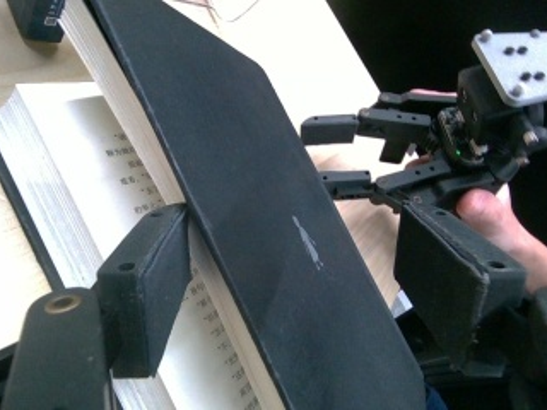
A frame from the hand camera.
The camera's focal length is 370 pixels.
Checking: how far is the spot at pixel x=274, y=62 from the spot at pixel x=152, y=284?
a: 305 mm b: 168 mm c: 51 mm d: 93 mm
a

In terms of distance to the camera, which is greater: the spot at pixel x=399, y=144 or the spot at pixel x=255, y=257?
a: the spot at pixel x=255, y=257 b: the spot at pixel x=399, y=144
b

which is nearer, the spot at pixel x=274, y=62 or the spot at pixel x=110, y=65
a: the spot at pixel x=110, y=65 b: the spot at pixel x=274, y=62
a

In this image, which is closer: the spot at pixel x=29, y=111 or the spot at pixel x=159, y=315?
a: the spot at pixel x=159, y=315 b: the spot at pixel x=29, y=111
a

Not the pixel distance, the real one: how far is the spot at pixel x=110, y=65 from the spot at pixel x=159, y=315?
a: 350 mm b: 64 mm c: 199 mm d: 113 mm
b

In this picture, how far from the camera is the spot at pixel x=152, y=284?
a: 219 mm b: 67 mm c: 121 mm d: 37 mm
b

how far is it the spot at pixel x=29, y=111 to the spot at pixel x=255, y=257
a: 106 mm b: 312 mm c: 152 mm d: 218 mm
a

